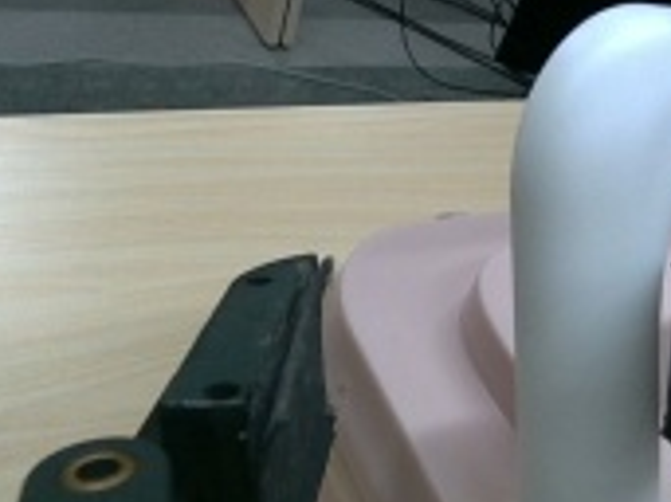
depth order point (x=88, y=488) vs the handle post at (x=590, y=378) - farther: handle post at (x=590, y=378)
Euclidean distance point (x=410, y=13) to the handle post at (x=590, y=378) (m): 1.971
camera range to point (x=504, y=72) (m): 1.917
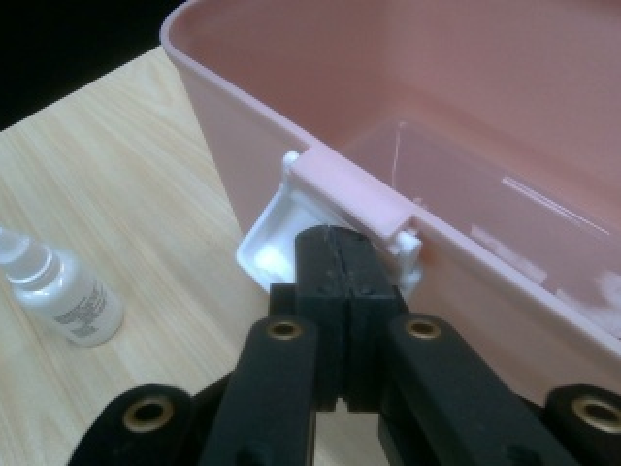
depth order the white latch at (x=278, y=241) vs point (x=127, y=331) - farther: point (x=127, y=331)
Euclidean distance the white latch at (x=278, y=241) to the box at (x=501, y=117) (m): 0.209
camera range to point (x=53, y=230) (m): 0.266
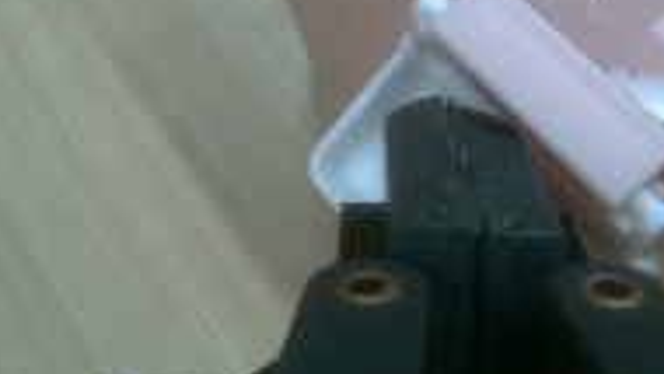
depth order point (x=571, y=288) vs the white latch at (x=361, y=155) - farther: white latch at (x=361, y=155)
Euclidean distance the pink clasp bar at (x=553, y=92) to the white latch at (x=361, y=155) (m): 0.028
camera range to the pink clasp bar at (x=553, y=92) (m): 0.075
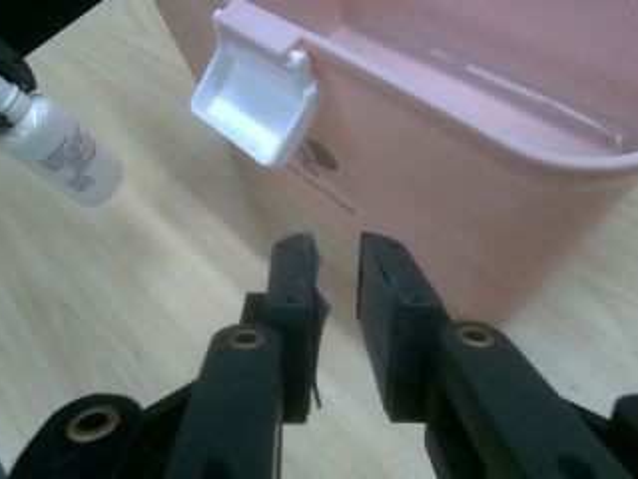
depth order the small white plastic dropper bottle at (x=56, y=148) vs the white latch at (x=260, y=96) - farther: small white plastic dropper bottle
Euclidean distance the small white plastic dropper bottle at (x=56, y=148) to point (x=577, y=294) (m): 0.248
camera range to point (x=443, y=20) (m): 0.284
